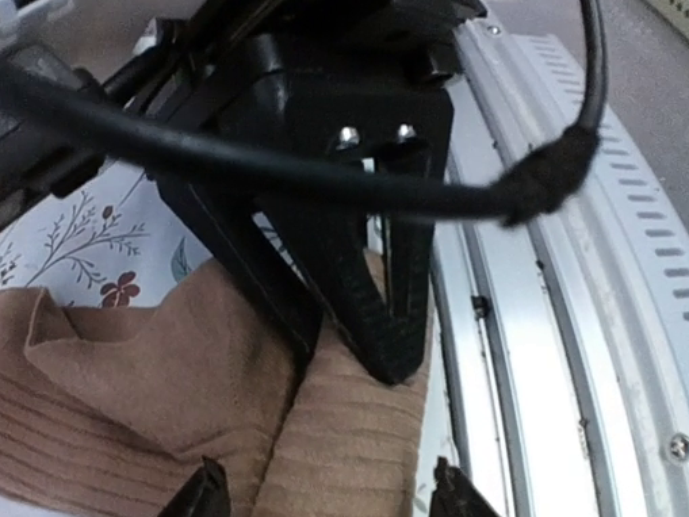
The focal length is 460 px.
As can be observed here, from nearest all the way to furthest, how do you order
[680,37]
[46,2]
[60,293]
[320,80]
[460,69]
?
1. [46,2]
2. [320,80]
3. [460,69]
4. [60,293]
5. [680,37]

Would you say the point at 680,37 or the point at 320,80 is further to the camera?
the point at 680,37

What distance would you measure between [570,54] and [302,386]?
0.952ft

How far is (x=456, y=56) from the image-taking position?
0.367ft

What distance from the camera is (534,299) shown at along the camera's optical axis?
0.162 m

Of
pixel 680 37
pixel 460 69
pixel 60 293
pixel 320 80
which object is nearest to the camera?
pixel 320 80

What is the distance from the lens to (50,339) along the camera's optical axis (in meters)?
0.124

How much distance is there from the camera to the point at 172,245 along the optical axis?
18.0 centimetres

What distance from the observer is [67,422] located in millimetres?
117

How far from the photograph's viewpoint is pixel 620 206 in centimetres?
18.8

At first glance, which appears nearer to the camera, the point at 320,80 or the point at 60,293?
the point at 320,80

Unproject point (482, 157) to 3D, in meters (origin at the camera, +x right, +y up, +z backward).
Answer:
(0.065, 0.047, -0.208)

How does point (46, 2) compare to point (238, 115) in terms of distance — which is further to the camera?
point (238, 115)

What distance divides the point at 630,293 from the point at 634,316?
0.011 meters

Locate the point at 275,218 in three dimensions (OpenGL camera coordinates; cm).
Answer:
(-1.6, 0.9, -10.3)

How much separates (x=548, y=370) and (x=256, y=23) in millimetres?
137

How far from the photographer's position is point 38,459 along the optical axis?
0.359 feet

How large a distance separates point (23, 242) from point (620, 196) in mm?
284

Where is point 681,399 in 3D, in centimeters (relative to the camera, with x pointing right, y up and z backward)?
(12.2, -5.1, -13.2)

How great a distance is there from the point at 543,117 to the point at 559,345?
0.136 m

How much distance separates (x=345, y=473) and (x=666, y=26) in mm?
471

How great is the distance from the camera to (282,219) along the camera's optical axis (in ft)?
0.334

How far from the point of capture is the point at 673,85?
259 mm
